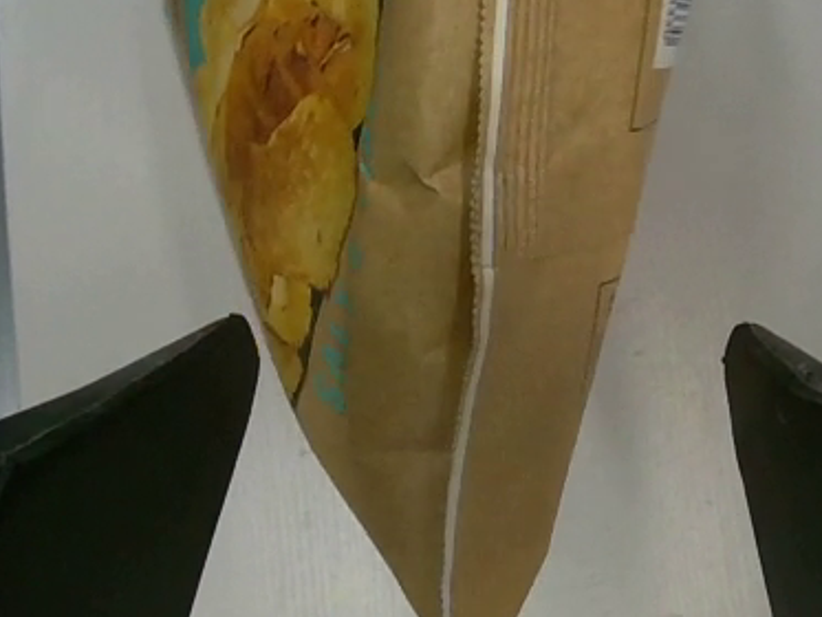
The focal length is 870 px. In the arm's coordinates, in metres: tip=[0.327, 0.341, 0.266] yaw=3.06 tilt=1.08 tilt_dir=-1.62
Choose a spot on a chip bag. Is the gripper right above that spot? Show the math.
Chip bag: at (428, 73)
Where the gripper would land: (497, 350)
Error right in the picture ≈ -0.012 m
Error up in the picture ≈ 0.047 m
Picture right, in the arm's axes = (cos(yaw), sin(yaw)) = (cos(3.06), sin(3.06)) = (-0.997, 0.082)
Picture up, in the arm's axes = (-sin(yaw), cos(yaw)) = (-0.082, -0.997)
Move = error right × picture right + error up × picture up = -0.012 × (-0.997, 0.082) + 0.047 × (-0.082, -0.997) = (0.008, -0.048) m
New position = tip + move = (0.327, 0.341) + (0.008, -0.048) = (0.335, 0.293) m
Length of the move = √(0.008² + (-0.048)²) = 0.049 m
Lined up (within 0.02 m)? 0.049 ≥ 0.02, so no
